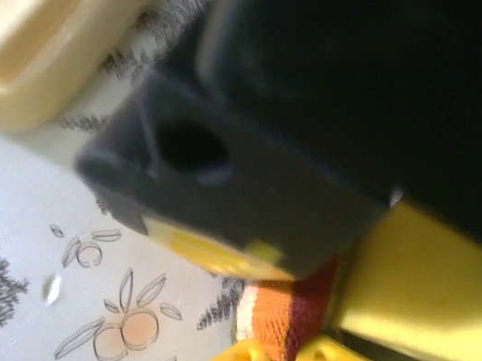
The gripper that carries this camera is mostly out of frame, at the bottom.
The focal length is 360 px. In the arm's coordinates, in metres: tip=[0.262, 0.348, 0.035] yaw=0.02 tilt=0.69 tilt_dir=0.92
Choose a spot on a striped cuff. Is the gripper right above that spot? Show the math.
Striped cuff: pixel (287, 315)
Where the gripper would land: (246, 336)
Offset right in the picture ~ -0.003 m
Offset up in the picture ~ 0.012 m
Picture right, in the arm's axes = (cos(yaw), sin(yaw)) = (cos(0.02), sin(0.02)) = (1.000, 0.020)
Picture up, in the arm's axes = (-sin(yaw), cos(yaw)) = (-0.020, 1.000)
Move = offset right * picture right + offset up * picture up = -0.003 * (1.000, 0.020) + 0.012 * (-0.020, 1.000) = (-0.003, 0.012) m
New position = tip + move = (0.262, 0.348) + (-0.003, 0.012) = (0.259, 0.360) m
Length of the move = sqrt((-0.003)**2 + 0.012**2) = 0.012 m
Lined up (within 0.02 m)? 0.012 < 0.02, so yes
